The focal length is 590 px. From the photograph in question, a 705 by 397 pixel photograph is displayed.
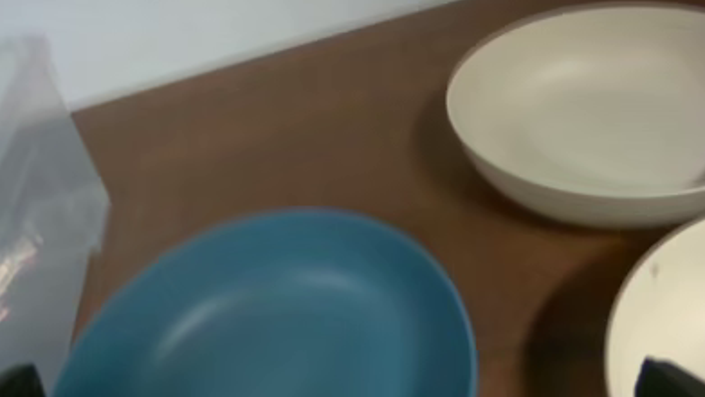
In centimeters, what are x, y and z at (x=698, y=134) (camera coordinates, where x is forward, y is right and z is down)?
(37.8, 21.9, -4.1)

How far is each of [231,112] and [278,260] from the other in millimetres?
222

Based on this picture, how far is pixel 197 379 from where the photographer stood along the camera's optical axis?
32.1cm

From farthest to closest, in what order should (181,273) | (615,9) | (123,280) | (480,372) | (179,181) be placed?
1. (179,181)
2. (615,9)
3. (123,280)
4. (181,273)
5. (480,372)

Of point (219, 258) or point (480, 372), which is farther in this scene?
point (219, 258)

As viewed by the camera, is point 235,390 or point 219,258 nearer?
point 235,390

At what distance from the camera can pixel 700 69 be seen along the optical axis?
1.299ft

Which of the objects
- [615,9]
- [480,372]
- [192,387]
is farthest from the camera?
[615,9]

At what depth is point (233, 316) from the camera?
35.0 cm

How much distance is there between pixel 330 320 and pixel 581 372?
0.13 m

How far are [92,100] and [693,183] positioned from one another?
55.3 centimetres

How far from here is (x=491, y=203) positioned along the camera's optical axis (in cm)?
37.6

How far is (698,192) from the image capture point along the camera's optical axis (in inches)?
11.39

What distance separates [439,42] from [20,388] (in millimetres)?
507

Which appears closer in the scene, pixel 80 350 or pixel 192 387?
pixel 80 350

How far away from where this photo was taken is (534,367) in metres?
0.29

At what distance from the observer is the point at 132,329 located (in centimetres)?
32.2

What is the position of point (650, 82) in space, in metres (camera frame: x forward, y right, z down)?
(0.418, 0.209, -0.082)

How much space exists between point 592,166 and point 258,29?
366mm

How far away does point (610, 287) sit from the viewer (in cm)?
31.2

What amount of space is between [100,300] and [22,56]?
18.1 centimetres

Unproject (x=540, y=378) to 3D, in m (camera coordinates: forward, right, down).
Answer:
(0.283, 0.089, 0.085)

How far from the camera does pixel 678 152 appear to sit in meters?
0.37
